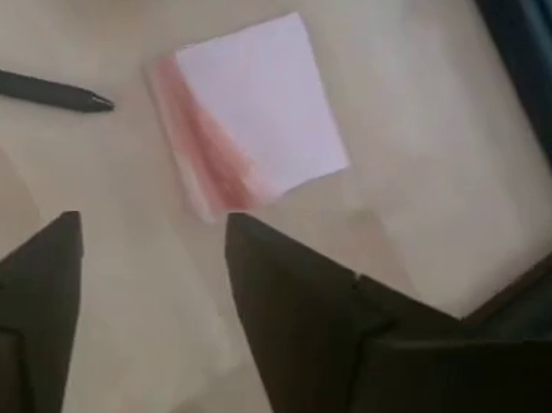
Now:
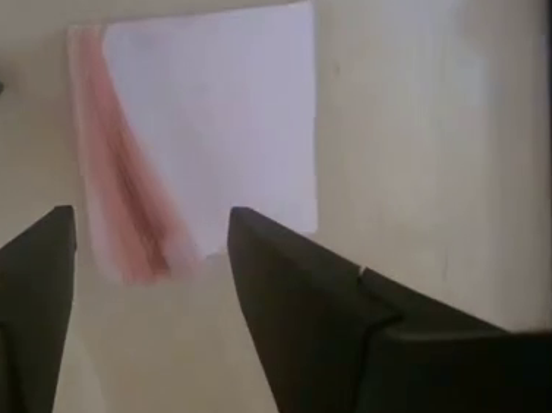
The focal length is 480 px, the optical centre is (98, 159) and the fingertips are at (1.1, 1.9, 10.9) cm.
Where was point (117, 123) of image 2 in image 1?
[194, 113]
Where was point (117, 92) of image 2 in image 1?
[192, 92]
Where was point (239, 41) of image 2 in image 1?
[259, 46]
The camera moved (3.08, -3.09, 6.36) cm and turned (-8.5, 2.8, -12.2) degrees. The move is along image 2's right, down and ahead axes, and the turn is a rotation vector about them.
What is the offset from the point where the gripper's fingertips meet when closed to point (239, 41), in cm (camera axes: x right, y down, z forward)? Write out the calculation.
In image 1: (259, 46)
Lens distortion: small
With the camera's turn undone = (259, 46) rotated by (8.5, -2.8, 12.2) degrees = (268, 7)
Disparity in y = 7 − 41 = -34 px
Pixels from centre = 7 − 159 = -152 px
Depth = (focal length × move down − pixels from centre × move ahead) ÷ disparity = (480 × (-3.09) − (-152) × 6.36) ÷ (-34) = (-1483.2 − (-966.72)) ÷ (-34) = -516.48 ÷ (-34) = 15.2 cm
Right of the camera = (x − centre x) × depth ÷ focal length = (239 − 98) × 15.2 ÷ 480 = 4.5 cm
Down from the camera = (y − centre y) × depth ÷ focal length = (41 − 159) × 15.2 ÷ 480 = -3.7 cm
Offset = (right, down, depth) − fingertips = (4.5, -3.7, 15.2) − (1.1, 1.9, 10.9) = (3.4, -5.6, 4.3) cm
Between the fingers? no
